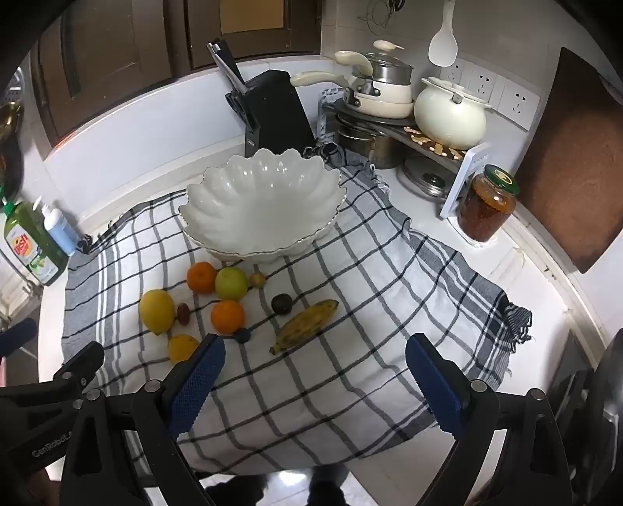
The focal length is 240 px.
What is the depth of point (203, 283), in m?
0.315
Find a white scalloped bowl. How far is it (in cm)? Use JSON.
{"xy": [261, 206], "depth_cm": 44.3}
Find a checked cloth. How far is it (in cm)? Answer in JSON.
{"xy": [331, 389], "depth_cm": 26.6}
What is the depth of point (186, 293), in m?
0.337
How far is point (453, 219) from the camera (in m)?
0.451
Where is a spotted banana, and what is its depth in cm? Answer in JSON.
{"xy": [306, 325], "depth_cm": 29.2}
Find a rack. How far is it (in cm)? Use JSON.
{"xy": [432, 150], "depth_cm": 37.8}
